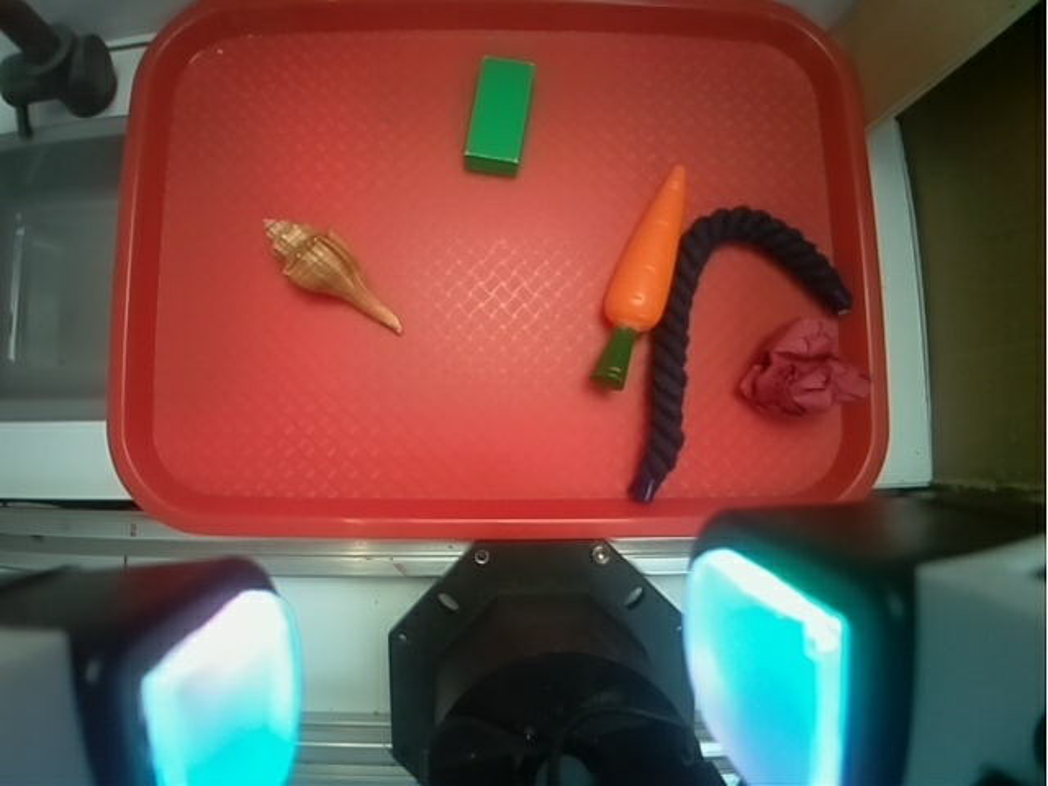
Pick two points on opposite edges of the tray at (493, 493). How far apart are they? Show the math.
Physical span ~ 40.9 cm
Edges: (117, 269), (875, 269)
Span in the image = 875 - 117 = 758 px
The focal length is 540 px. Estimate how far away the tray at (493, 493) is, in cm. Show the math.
Depth = focal length * physical span / span in the image = 540 * 40.9 / 758 = 29.1 cm
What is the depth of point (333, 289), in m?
0.28
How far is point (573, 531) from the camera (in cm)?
27.3
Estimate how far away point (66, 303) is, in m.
0.29
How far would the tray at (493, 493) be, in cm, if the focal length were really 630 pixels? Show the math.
Depth = focal length * physical span / span in the image = 630 * 40.9 / 758 = 34.0 cm
